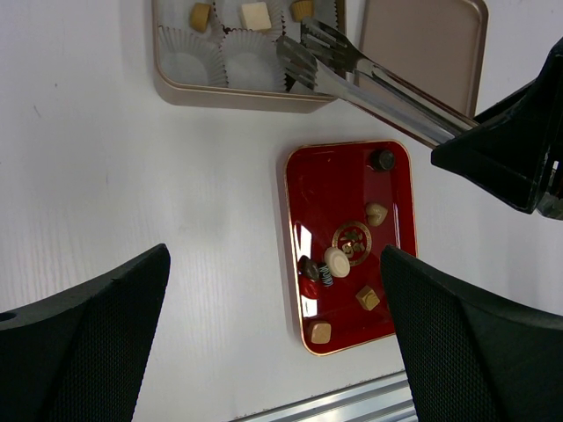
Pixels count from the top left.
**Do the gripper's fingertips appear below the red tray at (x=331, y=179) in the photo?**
Yes.

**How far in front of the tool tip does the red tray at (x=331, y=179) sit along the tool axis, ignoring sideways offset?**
8.2 inches.

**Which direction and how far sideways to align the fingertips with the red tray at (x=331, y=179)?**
Right by 2.5 inches.

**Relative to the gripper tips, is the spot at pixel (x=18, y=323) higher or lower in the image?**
Lower.

